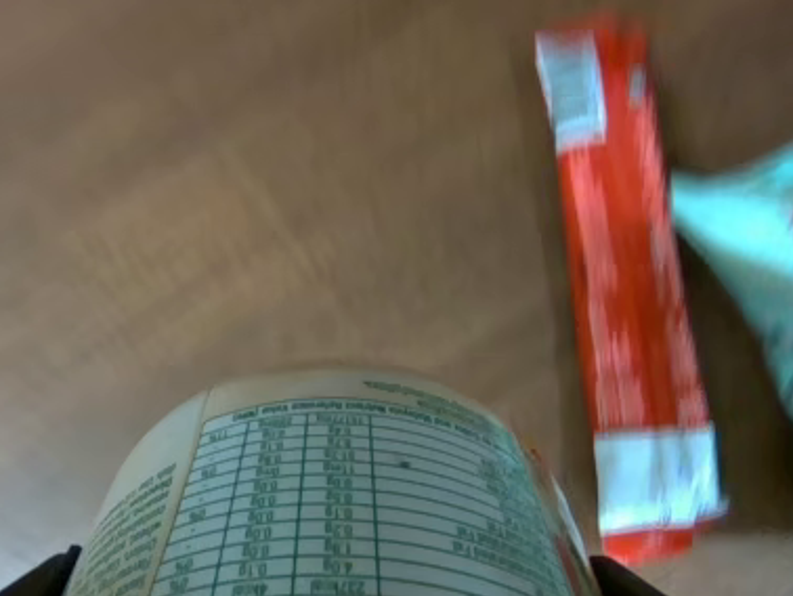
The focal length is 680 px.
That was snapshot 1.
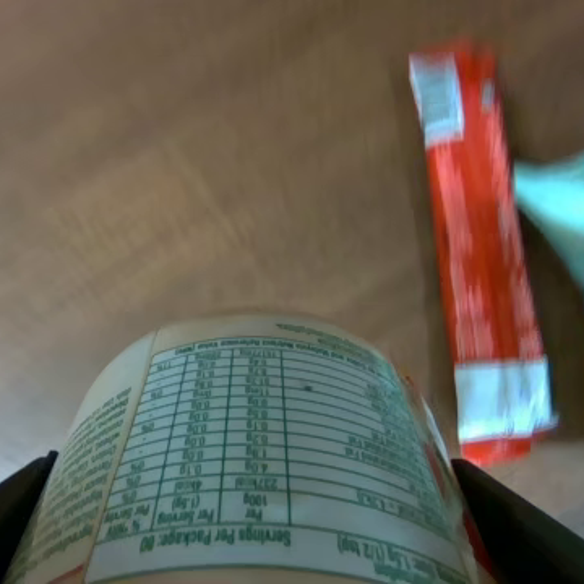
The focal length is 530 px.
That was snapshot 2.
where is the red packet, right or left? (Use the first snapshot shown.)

right

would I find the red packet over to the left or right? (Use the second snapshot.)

right

